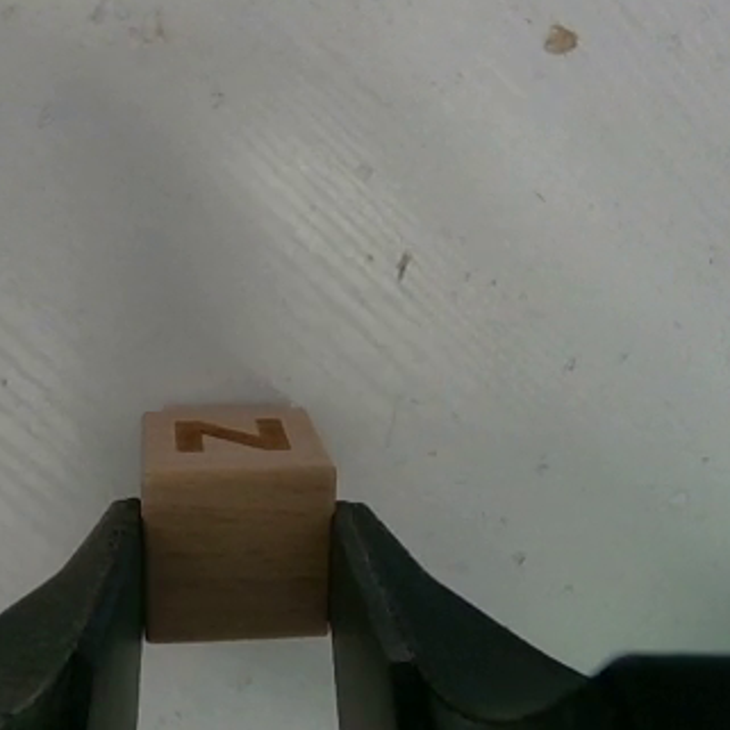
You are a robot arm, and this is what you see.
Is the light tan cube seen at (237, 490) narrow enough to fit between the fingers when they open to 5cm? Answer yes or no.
yes
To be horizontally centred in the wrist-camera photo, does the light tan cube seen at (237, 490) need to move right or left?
right
